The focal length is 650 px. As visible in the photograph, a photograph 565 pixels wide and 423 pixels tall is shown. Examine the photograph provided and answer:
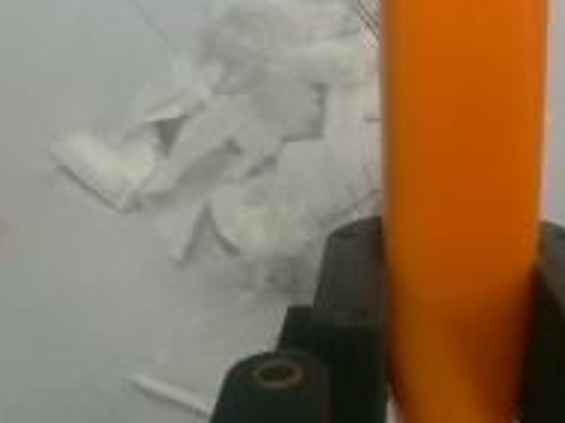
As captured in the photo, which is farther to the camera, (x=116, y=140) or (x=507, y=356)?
(x=116, y=140)

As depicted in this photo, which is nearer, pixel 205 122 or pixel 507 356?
pixel 507 356

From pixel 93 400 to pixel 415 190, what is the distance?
0.519 ft

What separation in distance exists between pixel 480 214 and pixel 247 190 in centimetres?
15.2

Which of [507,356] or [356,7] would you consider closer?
[507,356]

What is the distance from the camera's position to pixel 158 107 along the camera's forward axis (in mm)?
249

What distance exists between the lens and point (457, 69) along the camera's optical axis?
81mm

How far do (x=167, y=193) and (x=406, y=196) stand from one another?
0.159m

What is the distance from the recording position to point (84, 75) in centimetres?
26.0

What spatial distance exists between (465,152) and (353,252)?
2.4 centimetres

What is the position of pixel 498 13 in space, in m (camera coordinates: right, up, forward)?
(0.027, 0.025, 0.079)

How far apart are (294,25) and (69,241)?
115mm

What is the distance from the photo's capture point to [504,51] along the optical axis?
8.0 centimetres

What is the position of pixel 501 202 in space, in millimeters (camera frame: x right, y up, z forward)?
(29, 1, 83)

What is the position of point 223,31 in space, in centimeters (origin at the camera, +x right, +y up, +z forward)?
(-2.2, 7.0, 26.0)

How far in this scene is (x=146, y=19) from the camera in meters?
0.267

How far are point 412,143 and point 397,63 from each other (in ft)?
0.035

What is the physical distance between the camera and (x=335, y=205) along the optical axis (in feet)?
0.714

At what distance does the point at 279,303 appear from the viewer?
0.695ft

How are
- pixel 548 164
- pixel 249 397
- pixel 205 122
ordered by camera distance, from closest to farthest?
pixel 249 397
pixel 548 164
pixel 205 122

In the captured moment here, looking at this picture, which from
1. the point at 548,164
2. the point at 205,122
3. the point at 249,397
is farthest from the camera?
the point at 205,122

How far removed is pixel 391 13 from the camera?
0.274ft

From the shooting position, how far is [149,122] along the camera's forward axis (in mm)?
247
